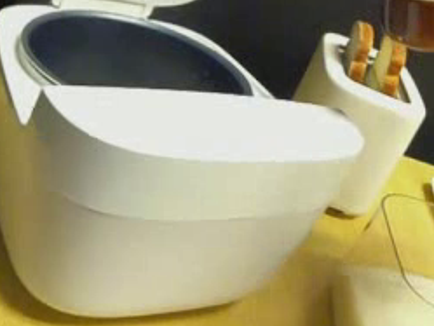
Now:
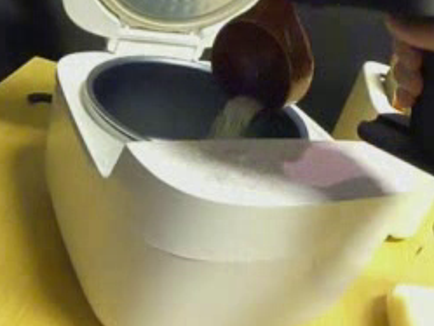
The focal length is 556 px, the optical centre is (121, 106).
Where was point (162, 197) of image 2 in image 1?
[87, 150]
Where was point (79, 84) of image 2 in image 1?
[15, 36]
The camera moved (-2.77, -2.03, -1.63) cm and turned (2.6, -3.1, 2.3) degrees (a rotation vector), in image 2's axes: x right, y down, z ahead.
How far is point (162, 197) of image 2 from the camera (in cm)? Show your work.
In image 1: (87, 150)
Lens distortion: too large to triangulate
Estimated depth ≈ 30.6 cm
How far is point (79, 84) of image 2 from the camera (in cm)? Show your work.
In image 1: (15, 36)
Lens distortion: too large to triangulate
Estimated depth ≈ 47.0 cm
